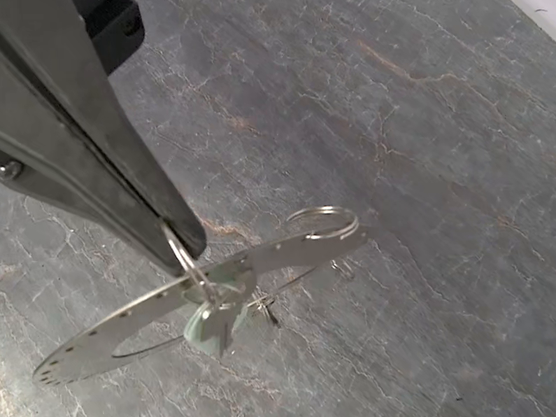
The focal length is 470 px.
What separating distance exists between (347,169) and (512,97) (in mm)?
204

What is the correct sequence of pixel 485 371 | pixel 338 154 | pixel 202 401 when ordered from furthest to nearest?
pixel 338 154 → pixel 485 371 → pixel 202 401

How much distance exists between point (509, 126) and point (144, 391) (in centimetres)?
43.5

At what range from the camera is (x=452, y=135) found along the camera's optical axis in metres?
0.502

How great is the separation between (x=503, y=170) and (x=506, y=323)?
14.8 centimetres

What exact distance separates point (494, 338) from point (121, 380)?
32.0cm

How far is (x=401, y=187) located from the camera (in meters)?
0.472

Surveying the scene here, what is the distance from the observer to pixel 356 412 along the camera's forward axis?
379 mm

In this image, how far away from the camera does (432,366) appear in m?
0.400

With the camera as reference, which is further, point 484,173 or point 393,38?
point 393,38

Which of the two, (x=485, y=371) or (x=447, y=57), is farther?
(x=447, y=57)

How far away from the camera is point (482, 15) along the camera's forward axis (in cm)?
57.7

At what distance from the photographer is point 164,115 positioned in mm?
488

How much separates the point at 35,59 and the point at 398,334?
0.368 m

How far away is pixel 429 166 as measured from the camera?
48.4 centimetres

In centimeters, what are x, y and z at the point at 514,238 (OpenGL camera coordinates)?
(22.1, -2.9, -45.7)

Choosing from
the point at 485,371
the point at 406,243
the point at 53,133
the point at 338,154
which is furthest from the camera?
the point at 338,154

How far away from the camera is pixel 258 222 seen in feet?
1.459

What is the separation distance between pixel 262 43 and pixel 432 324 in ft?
1.087

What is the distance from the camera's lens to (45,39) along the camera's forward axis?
0.108m

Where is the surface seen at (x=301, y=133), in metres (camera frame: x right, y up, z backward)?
(0.023, 0.070, -0.490)

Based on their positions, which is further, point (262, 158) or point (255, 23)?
point (255, 23)

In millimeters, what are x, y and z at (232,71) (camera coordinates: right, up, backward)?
(-50, 138, -519)
